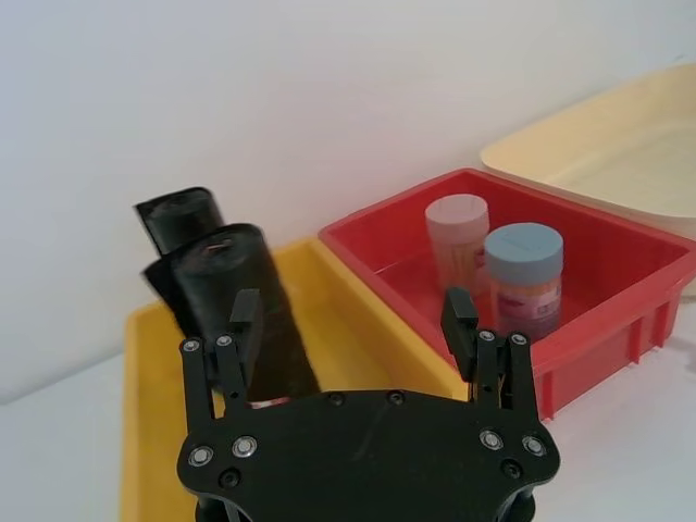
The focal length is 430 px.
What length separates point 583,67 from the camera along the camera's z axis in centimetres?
60.8

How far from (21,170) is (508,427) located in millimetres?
432

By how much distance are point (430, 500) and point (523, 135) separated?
0.54 metres

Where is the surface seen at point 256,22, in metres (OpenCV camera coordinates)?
(-0.084, -0.223, 0.394)

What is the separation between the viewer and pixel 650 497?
0.24m

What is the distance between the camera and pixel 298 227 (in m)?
0.50

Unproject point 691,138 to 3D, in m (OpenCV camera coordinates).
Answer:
(0.472, -0.170, 0.581)

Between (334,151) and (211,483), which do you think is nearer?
(211,483)

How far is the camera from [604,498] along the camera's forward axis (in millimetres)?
238

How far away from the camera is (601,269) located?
1.197 feet

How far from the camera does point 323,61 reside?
17.07 inches

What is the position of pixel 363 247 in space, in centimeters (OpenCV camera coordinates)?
(1.8, -1.7, 47.1)

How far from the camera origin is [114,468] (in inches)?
13.75

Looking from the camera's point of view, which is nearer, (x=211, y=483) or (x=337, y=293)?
(x=211, y=483)

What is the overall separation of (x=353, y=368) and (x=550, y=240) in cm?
18.9

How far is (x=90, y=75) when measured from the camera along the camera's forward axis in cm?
36.0

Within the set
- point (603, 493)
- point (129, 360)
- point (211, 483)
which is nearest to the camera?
point (211, 483)

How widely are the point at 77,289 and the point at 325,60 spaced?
344 mm

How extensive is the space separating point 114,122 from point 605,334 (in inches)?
16.66

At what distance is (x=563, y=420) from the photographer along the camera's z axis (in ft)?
0.93

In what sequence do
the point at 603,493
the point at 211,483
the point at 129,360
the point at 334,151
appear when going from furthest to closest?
the point at 334,151 > the point at 129,360 > the point at 603,493 > the point at 211,483

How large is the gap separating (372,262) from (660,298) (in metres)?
0.27
